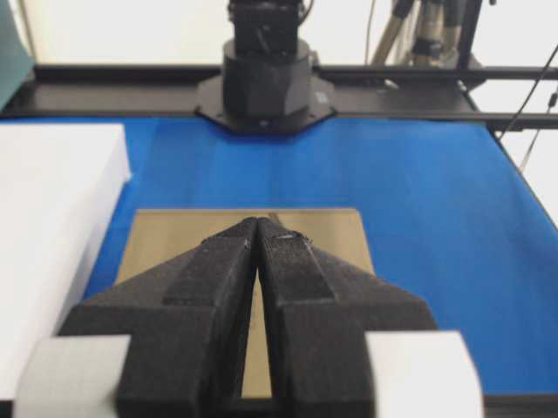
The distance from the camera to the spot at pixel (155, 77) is 704 millimetres.
